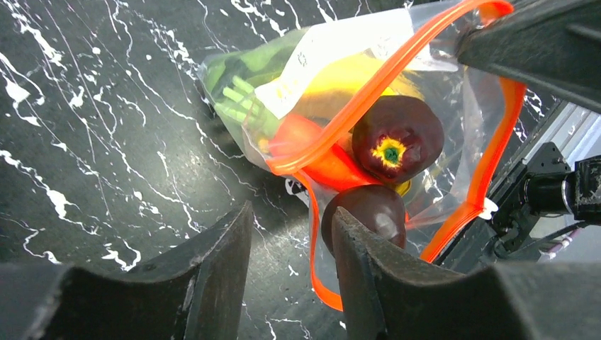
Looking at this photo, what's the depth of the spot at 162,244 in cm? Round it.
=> Around 31 cm.
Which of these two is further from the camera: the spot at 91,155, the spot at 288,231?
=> The spot at 288,231 is farther.
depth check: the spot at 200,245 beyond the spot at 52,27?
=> No
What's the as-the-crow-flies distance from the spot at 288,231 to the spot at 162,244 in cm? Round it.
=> Straight line: 13 cm.
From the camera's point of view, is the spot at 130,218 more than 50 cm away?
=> No
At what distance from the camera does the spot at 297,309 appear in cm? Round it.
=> About 35 cm from the camera.
